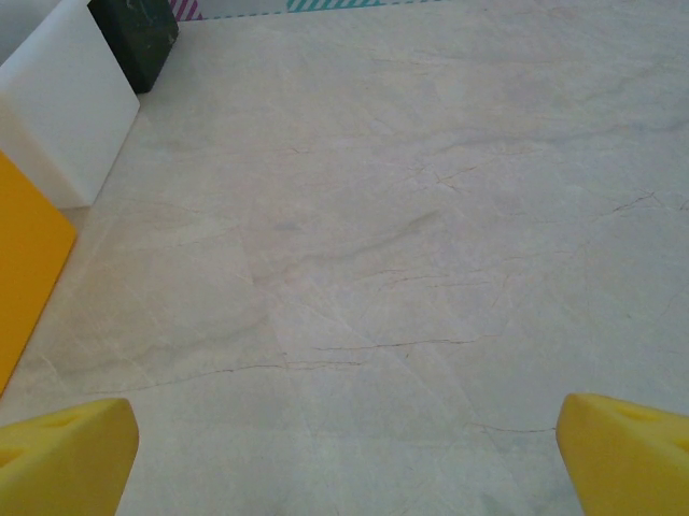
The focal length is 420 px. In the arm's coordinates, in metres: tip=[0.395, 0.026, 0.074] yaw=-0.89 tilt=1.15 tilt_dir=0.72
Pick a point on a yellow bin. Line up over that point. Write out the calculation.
Yellow bin: at (27, 269)
Spot straight below the gripper: (364, 482)
Gap right in the picture ≈ -0.148 m
Gap up in the picture ≈ 0.086 m
Picture right, in the arm's axes = (cos(yaw), sin(yaw)) = (cos(-0.89), sin(-0.89)) = (0.629, -0.777)
Picture up, in the arm's axes = (-sin(yaw), cos(yaw)) = (0.777, 0.629)
Move = gap right × picture right + gap up × picture up = -0.148 × (0.629, -0.777) + 0.086 × (0.777, 0.629) = (-0.026, 0.169) m
Goal = tip + move = (0.395, 0.026) + (-0.026, 0.169) = (0.369, 0.195) m
Distance to move = √((-0.026)² + 0.169²) = 0.171 m
Lined up to begin with (within 0.02 m)? 0.171 ≥ 0.02, so no
